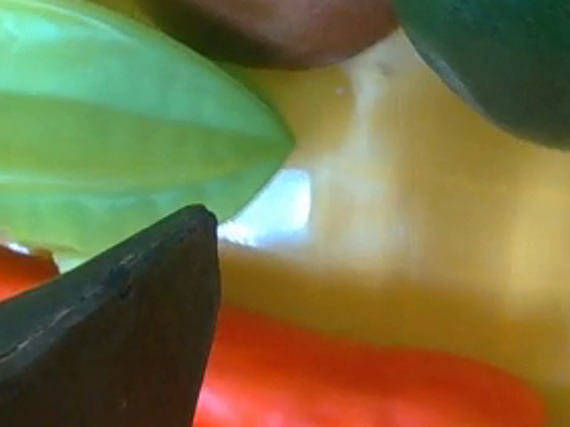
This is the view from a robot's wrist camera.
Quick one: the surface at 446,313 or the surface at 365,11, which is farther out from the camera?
the surface at 446,313

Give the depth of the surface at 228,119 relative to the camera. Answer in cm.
17.3 centimetres

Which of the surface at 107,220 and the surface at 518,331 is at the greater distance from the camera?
the surface at 518,331

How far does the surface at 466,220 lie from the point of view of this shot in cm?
19.9 centimetres

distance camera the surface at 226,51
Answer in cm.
18.7 centimetres

